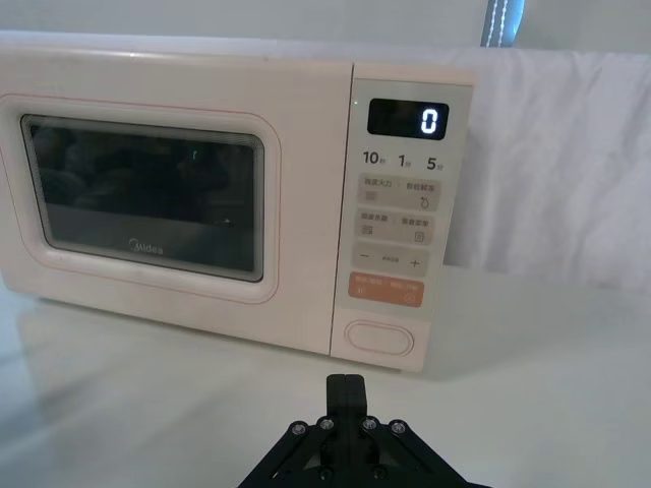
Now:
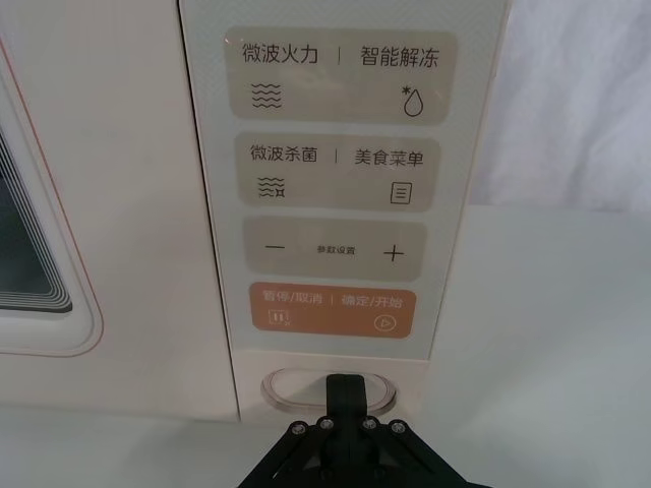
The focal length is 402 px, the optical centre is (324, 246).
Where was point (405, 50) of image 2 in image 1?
[422, 185]
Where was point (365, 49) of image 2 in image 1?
[408, 183]
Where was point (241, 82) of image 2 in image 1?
[362, 190]
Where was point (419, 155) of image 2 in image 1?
[427, 222]
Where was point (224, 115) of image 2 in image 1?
[353, 201]
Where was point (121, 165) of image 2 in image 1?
[308, 215]
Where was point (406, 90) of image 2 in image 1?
[422, 198]
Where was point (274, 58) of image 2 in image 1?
[375, 183]
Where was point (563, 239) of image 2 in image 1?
[548, 298]
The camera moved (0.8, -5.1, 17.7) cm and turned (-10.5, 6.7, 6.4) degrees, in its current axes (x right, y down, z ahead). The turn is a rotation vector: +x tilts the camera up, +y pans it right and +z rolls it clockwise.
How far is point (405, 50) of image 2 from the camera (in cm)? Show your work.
Match in image 1: (422, 185)
Lens distortion: small
Without the rotation = (422, 185) rotated by (10.5, -6.7, -6.4) degrees = (365, 100)
Shift in y = 100 − 50 = 50 px
Pixels from centre = 100 − 246 = -146 px
Depth = (focal length × move down − pixels from centre × move ahead) / shift = (402 × (-5.1) − (-146) × 17.7) / 50 = (-2050.2 − (-2584.2)) / 50 = 534 / 50 = 10.7 cm
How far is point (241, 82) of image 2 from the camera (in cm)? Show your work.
Match in image 1: (362, 190)
Lens distortion: small
Without the rotation = (362, 190) rotated by (10.5, -6.7, -6.4) degrees = (304, 111)
Shift in x = 304 − 241 = 63 px
Pixels from centre = 304 − 324 = -20 px
Depth = (focal length × move right − pixels from centre × move ahead) / shift = (402 × 0.8 − (-20) × 17.7) / 63 = (321.6 − (-354)) / 63 = 675.6 / 63 = 10.7 cm
